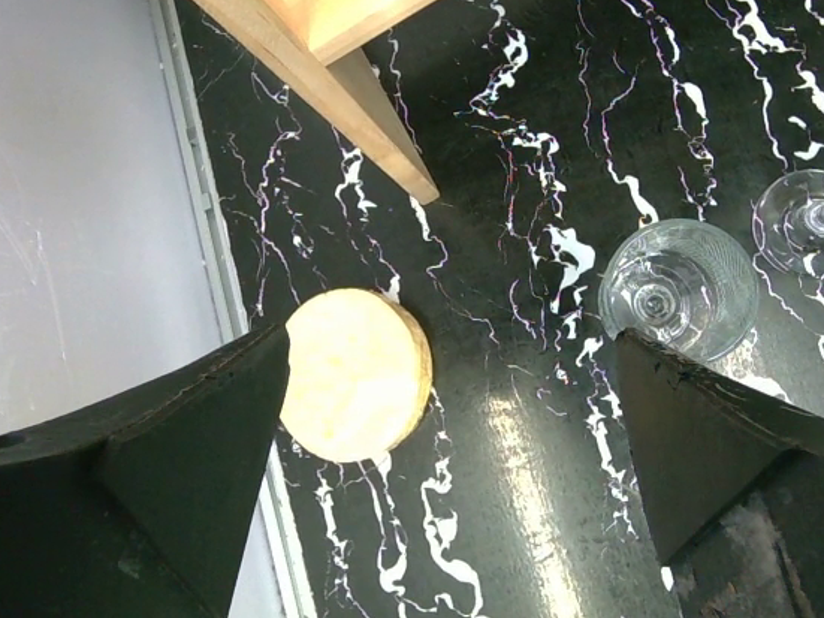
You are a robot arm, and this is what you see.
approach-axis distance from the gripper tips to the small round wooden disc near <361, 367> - 106 mm
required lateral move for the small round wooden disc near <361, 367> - Left
